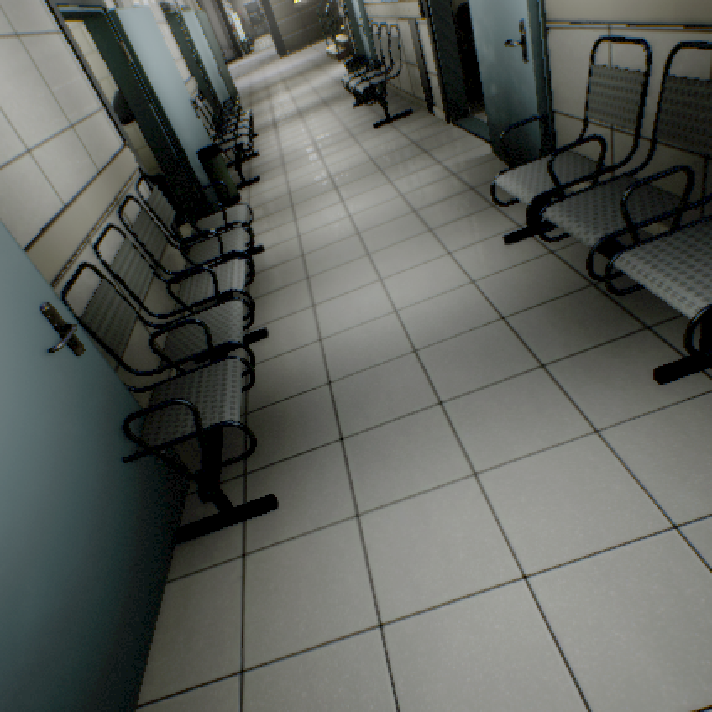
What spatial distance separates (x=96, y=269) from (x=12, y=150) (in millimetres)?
623

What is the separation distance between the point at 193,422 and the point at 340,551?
0.80m

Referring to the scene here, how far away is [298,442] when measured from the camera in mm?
2632

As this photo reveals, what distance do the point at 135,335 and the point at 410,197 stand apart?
280cm

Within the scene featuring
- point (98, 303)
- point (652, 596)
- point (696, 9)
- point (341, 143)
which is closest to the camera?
point (652, 596)

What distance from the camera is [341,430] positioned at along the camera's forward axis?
260cm

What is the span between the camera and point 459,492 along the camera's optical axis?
6.71 feet

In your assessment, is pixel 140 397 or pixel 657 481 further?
pixel 140 397

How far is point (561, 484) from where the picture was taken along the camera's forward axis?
193cm

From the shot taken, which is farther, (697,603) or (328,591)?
(328,591)

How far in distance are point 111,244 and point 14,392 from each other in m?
1.94

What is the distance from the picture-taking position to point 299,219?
18.1ft

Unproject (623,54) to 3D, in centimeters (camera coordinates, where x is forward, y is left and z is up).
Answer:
(297, -137, 151)

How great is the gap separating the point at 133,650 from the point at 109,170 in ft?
10.3

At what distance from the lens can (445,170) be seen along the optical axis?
5.24 metres

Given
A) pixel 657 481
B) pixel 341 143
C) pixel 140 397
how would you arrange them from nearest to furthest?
pixel 657 481 < pixel 140 397 < pixel 341 143

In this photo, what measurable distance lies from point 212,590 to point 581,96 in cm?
348

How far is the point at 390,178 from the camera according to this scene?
5.60m

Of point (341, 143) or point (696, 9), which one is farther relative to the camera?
point (341, 143)

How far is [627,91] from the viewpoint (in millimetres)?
2847

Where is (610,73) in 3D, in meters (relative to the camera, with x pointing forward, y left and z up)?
(2.97, -1.31, 1.42)

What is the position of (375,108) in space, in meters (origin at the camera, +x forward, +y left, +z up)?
(8.68, -0.29, 3.66)

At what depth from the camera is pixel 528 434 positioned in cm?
219
